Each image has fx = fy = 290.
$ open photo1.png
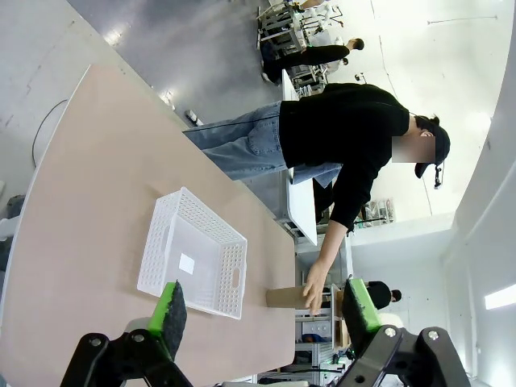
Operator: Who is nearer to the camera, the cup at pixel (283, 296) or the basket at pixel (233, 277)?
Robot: The basket.
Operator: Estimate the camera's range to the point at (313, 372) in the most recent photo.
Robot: 2.11 meters.
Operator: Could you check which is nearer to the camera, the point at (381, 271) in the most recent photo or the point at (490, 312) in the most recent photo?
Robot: The point at (490, 312) in the most recent photo.
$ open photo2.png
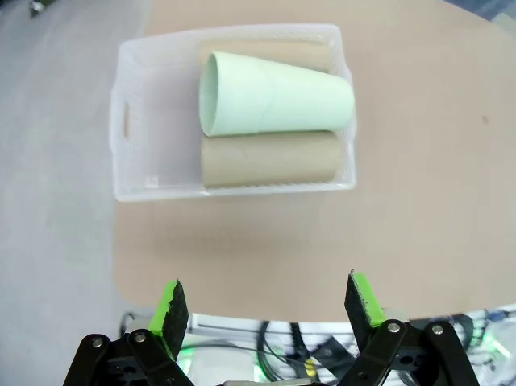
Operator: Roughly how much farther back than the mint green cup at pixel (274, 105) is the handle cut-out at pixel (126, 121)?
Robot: 0.13 meters.
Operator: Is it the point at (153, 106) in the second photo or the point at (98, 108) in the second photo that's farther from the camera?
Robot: The point at (98, 108) in the second photo.
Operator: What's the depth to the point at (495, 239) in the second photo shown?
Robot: 0.41 meters.
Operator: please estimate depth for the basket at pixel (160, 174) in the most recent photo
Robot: 0.40 meters.
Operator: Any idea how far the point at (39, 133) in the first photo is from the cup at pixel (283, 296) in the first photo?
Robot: 1.27 meters.
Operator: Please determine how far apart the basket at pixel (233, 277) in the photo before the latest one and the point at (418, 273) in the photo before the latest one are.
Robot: 4.39 meters.
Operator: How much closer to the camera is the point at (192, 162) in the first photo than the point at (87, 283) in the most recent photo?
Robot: 0.53 meters.
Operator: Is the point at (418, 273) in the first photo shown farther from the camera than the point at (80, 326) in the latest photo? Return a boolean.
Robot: True
